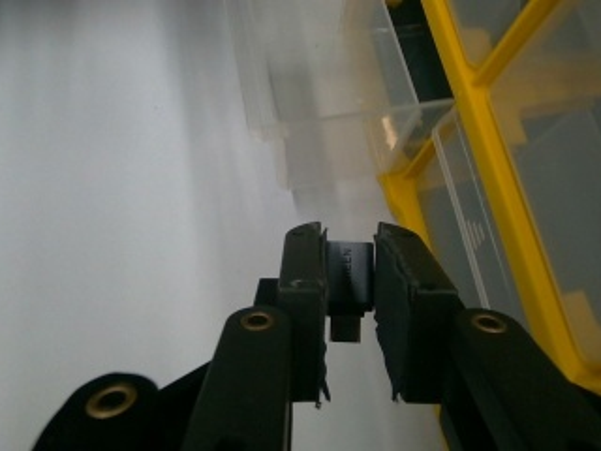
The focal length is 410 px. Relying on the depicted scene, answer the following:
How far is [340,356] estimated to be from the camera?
0.829ft

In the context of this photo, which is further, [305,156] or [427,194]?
[427,194]

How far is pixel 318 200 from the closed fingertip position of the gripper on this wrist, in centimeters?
17.2

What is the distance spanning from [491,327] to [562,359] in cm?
9.6

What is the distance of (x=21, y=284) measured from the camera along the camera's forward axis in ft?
0.83

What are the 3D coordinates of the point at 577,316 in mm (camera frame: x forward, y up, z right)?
(136, -31, 94)

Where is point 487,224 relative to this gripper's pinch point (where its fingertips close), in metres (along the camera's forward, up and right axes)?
(0.057, 0.007, 0.067)

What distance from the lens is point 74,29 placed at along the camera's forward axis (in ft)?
1.02

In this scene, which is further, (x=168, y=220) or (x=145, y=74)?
(x=145, y=74)

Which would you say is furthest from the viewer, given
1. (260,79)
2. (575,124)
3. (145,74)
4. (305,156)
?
(145,74)

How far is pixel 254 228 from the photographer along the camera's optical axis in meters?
0.27

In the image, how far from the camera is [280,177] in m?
0.24

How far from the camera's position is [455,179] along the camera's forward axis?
18.3cm

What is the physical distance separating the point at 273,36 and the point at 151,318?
228 millimetres

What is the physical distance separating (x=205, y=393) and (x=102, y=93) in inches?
11.76

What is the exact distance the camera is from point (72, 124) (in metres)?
0.29

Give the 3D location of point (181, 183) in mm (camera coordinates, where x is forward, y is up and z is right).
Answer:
(279, 29, -81)

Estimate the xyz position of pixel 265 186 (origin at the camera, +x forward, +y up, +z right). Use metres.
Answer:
(0.282, 0.027, -0.024)

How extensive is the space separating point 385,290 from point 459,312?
1.9 cm

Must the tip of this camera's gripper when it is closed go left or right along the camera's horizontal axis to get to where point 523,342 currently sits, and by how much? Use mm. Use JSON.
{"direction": "right", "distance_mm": 25}

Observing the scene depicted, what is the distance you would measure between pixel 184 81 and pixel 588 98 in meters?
0.26

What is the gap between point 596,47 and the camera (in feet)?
0.38

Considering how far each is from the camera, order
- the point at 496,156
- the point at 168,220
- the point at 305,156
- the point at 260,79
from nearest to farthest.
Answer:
the point at 496,156, the point at 260,79, the point at 305,156, the point at 168,220

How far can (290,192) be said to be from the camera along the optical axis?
0.28 meters

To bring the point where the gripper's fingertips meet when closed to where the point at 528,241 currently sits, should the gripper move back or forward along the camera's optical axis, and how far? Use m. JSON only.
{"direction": "forward", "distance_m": 0.040}

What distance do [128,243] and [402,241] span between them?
218 millimetres

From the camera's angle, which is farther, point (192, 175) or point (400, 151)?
point (192, 175)
